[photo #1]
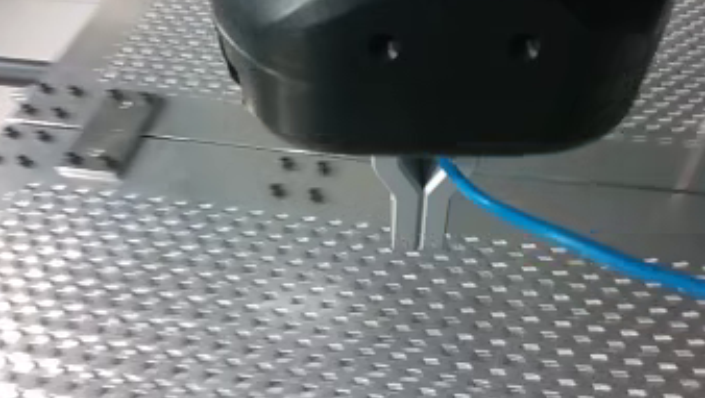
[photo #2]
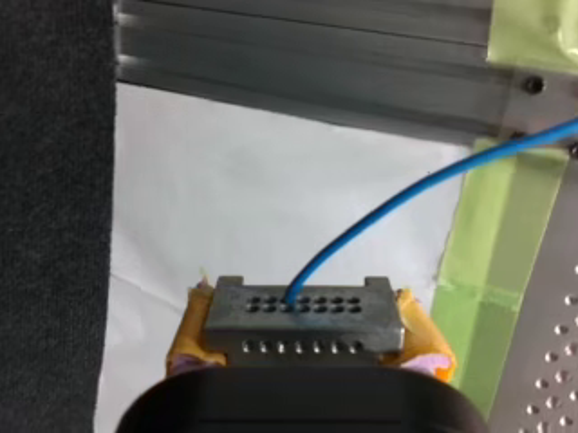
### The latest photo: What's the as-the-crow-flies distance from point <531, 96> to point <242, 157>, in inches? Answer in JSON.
{"answer_in": 8}

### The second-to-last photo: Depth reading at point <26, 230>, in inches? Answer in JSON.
{"answer_in": 19}

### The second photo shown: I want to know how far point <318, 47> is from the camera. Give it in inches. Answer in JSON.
{"answer_in": 14}

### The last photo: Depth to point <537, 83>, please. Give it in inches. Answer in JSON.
{"answer_in": 11}

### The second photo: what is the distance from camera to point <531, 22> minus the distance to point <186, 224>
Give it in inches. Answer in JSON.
{"answer_in": -6}

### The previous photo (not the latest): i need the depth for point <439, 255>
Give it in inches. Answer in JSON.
{"answer_in": 17}

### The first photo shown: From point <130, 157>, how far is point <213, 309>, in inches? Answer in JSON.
{"answer_in": 7}

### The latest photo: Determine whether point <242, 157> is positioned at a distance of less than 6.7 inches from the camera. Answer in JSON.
{"answer": false}

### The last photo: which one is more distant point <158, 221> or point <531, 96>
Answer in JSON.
{"answer": "point <158, 221>"}

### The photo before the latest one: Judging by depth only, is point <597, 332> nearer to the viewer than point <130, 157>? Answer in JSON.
{"answer": true}

